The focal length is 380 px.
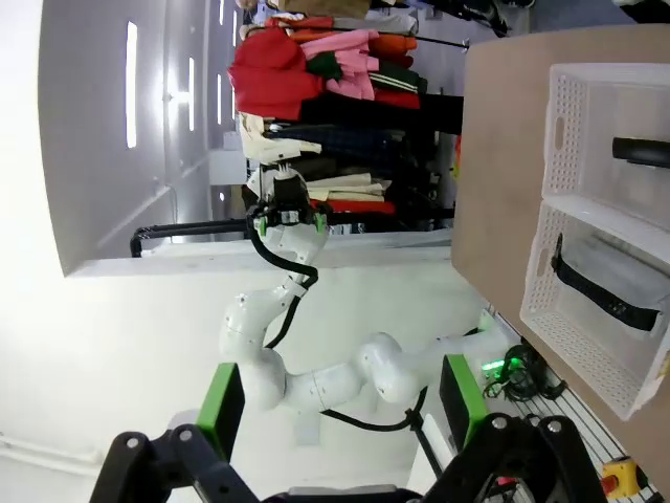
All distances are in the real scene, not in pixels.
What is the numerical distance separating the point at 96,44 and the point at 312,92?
63.57 inches

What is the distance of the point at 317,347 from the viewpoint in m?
2.074

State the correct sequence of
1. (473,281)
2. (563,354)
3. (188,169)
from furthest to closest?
(188,169)
(473,281)
(563,354)

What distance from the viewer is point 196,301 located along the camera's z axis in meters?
1.849

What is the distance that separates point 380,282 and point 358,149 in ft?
2.319

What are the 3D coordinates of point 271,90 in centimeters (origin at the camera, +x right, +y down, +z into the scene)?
(-31.2, -77.2, 161.3)

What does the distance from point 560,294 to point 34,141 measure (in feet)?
7.301

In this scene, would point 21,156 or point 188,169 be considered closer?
point 21,156

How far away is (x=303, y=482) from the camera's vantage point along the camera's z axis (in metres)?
2.521

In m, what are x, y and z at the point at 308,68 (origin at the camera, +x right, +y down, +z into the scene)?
(-0.143, -0.865, 1.580)

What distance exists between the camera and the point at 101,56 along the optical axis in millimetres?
1919

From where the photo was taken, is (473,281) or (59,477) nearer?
(473,281)

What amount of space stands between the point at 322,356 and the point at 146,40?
9.526ft

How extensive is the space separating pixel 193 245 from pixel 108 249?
0.661 m

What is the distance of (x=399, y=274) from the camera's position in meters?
2.024

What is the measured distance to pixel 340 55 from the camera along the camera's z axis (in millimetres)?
1574

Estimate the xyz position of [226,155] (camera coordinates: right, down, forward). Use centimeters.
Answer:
(-152.5, -139.2, 485.1)

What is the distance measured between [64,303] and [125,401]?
0.700 metres

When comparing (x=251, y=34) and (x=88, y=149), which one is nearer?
(x=251, y=34)

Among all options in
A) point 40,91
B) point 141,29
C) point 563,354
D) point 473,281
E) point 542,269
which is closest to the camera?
point 563,354

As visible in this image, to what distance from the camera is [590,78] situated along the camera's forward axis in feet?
1.398

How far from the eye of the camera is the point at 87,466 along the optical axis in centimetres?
198.6

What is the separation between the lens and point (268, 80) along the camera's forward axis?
1590mm
